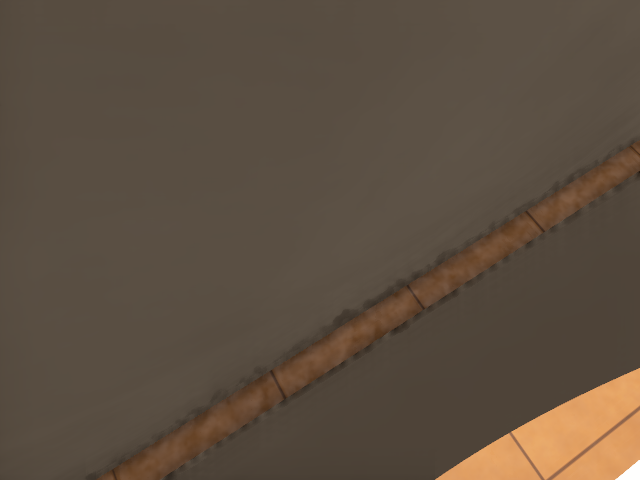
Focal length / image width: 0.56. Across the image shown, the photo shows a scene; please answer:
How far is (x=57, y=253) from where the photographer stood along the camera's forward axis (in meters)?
0.147

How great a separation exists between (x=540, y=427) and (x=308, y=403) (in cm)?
132.5

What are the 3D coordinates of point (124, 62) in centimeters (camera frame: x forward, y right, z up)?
(9.7, -5.2, 4.7)

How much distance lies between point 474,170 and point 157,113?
0.370 m

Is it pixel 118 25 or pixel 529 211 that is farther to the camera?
pixel 529 211

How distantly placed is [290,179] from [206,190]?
50mm

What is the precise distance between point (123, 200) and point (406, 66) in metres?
0.136

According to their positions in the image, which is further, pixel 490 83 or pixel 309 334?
pixel 309 334

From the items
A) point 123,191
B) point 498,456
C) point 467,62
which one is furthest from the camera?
point 498,456

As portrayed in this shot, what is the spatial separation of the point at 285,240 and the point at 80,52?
19.2 centimetres

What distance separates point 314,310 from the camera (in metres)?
0.633

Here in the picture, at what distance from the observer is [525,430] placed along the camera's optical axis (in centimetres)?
113.2

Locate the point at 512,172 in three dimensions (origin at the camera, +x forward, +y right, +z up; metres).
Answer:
(0.546, 0.288, 0.101)

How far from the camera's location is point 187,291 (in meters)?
0.253

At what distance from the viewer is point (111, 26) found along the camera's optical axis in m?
0.088

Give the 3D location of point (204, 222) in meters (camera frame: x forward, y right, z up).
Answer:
(0.188, -0.060, 0.009)

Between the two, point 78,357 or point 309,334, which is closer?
point 78,357

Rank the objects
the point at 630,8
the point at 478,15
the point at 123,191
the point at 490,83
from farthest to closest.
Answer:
the point at 630,8 → the point at 490,83 → the point at 478,15 → the point at 123,191

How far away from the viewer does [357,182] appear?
25.4 cm

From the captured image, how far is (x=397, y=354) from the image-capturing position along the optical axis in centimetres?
9.6

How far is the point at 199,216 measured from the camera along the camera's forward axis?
181mm

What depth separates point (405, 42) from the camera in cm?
15.4

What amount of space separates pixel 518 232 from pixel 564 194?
256 mm
